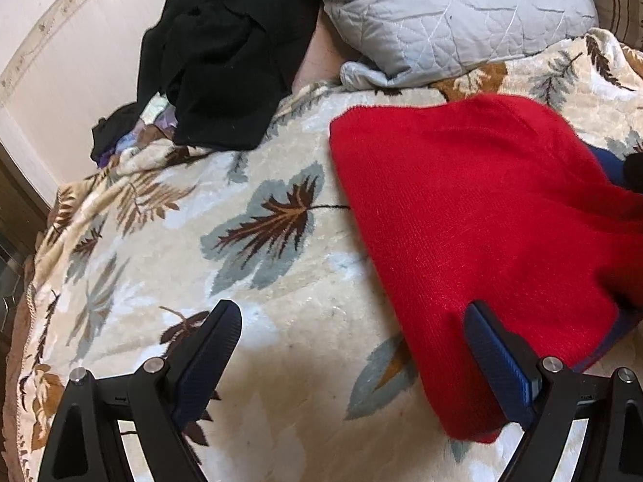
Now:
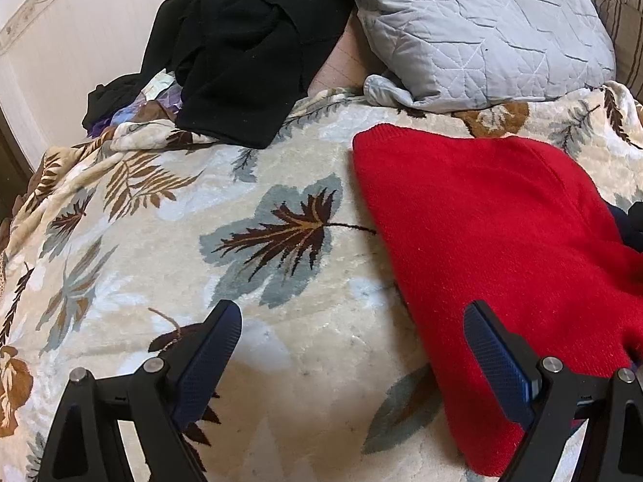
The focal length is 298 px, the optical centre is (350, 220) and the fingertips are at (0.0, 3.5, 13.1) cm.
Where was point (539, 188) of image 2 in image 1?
[507, 139]
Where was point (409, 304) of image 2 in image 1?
[381, 274]
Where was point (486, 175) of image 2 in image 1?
[454, 135]
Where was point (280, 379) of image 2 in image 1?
[268, 354]
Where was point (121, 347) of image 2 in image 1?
[137, 343]
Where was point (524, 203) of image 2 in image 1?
[492, 155]
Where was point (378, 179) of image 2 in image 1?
[351, 158]
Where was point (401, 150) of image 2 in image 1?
[371, 127]
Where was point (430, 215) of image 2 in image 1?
[399, 183]
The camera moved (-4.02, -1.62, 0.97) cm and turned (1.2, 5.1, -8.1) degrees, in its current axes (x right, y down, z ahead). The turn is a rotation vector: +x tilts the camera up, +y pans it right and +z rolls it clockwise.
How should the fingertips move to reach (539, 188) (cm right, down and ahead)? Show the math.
Same point in image 1: (507, 139)
Lens distortion: too large to triangulate
Estimated depth ≈ 20.2 cm
Right of the camera ≈ 15.0 cm
Down from the camera ≈ -2.6 cm
From the fingertips = (right, down, depth) - fingertips = (15.0, -2.6, 20.2) - (0.0, 3.5, 13.1) = (15.0, -6.1, 7.1) cm
Is that point where the fingertips would close? no
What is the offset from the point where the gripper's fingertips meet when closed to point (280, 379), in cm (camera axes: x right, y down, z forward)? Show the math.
Same point in image 1: (268, 354)
Lens distortion: large, but it has little effect on this depth
Corrected for the turn = (268, 354) rotated by (-1.2, -5.1, 8.1) degrees = (218, 351)
Shift in x = 218 - 280 = -62 px
Pixels from centre = 218 - 350 = -132 px
Depth = (focal length × move right - pixels from centre × move ahead) / shift = (298 × (-4.02) - (-132) × 0.97) / (-62) = (-1197.96 - (-128.04)) / (-62) = -1069.92 / (-62) = 17.3 cm
Right of the camera ≈ -4.6 cm
Down from the camera ≈ 10.5 cm
From the fingertips = (right, down, depth) - fingertips = (-4.6, 10.5, 17.3) - (0.0, 3.5, 13.1) = (-4.6, 7.0, 4.2) cm
Is that point where the fingertips would close? no
